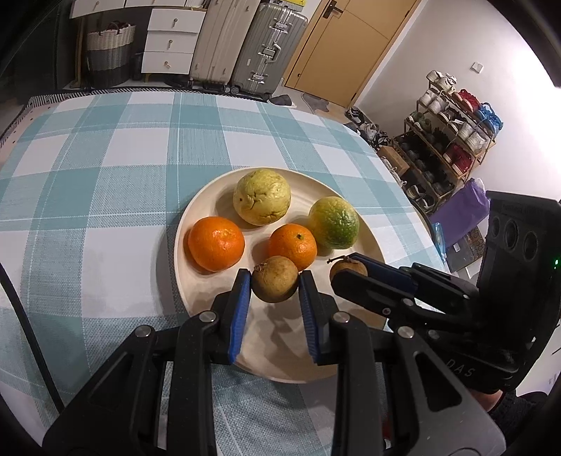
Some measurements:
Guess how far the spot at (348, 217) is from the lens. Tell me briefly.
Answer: Close to 18.4cm.
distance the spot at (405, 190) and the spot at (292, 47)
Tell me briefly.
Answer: Estimated: 133.5cm.
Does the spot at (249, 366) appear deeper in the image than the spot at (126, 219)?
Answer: No
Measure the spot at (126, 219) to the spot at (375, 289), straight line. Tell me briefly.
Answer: roughly 19.6cm
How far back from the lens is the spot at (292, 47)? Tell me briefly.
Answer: Approximately 110.3cm.
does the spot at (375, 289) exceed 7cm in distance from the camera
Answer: Yes
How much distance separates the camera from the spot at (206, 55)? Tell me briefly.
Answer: Depth: 103.8cm.
